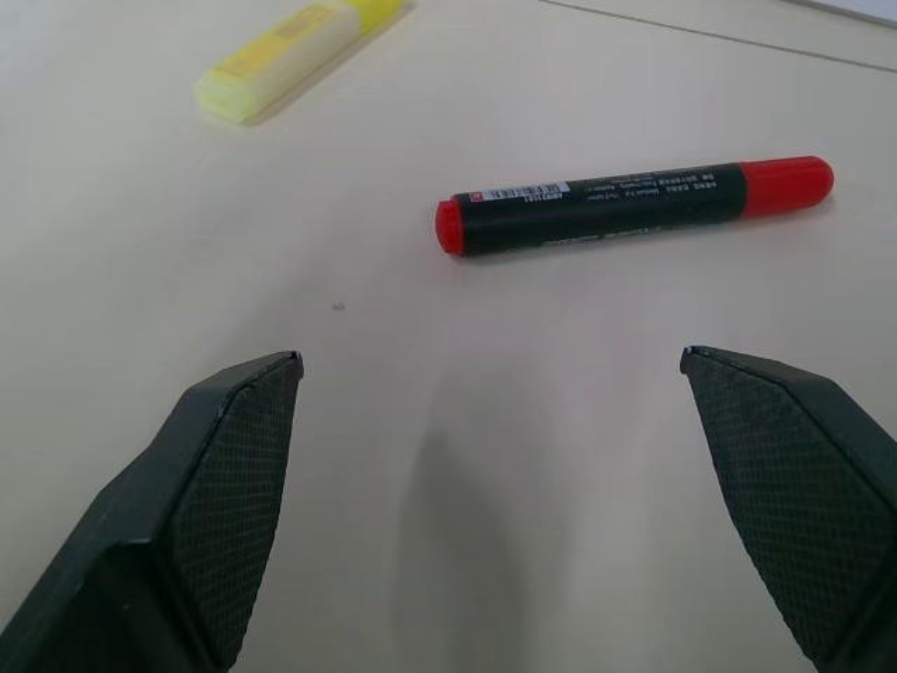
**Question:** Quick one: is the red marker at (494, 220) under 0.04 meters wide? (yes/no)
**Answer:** yes

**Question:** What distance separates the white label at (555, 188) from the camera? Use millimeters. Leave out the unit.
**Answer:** 163

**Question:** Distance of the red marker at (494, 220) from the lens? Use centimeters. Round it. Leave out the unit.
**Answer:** 16

